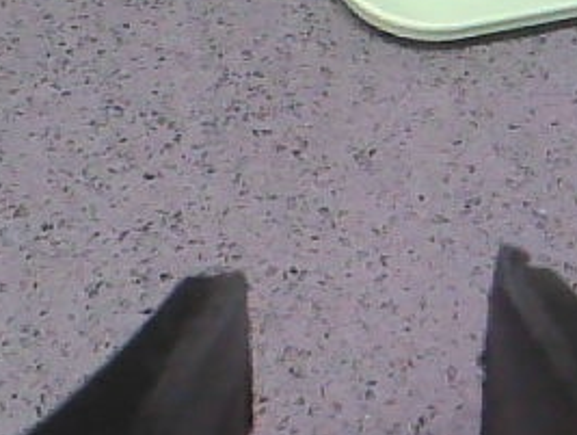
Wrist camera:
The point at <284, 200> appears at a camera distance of 31 cm.
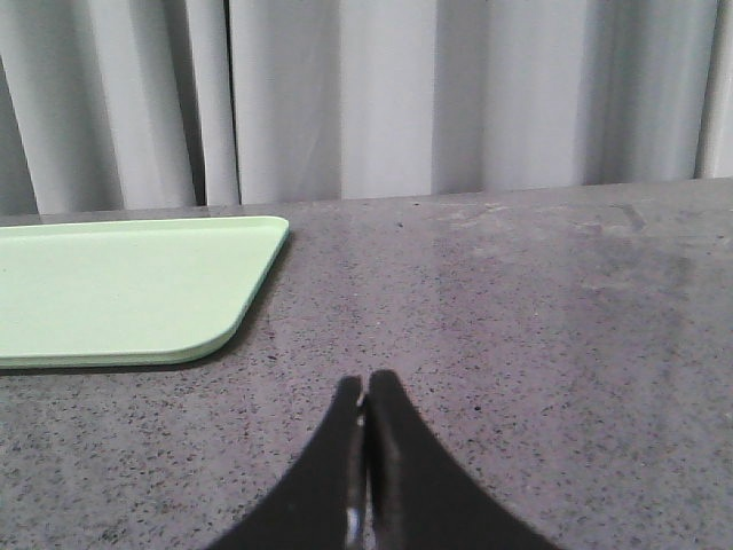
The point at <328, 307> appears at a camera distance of 39 cm.
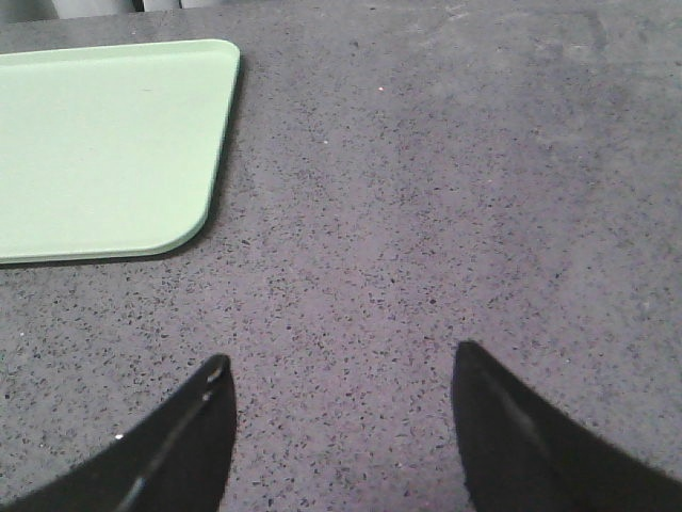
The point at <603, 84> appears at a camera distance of 43 cm.
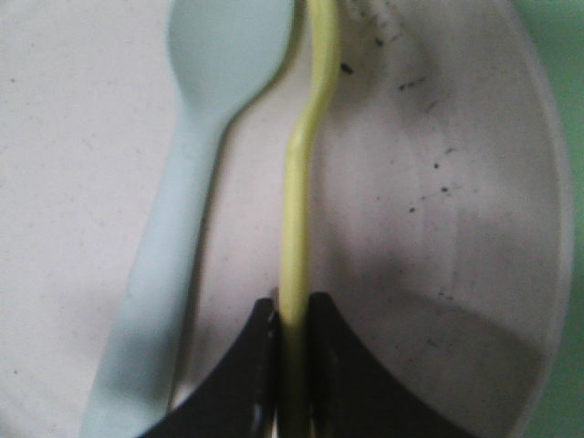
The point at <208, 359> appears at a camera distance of 12 cm.
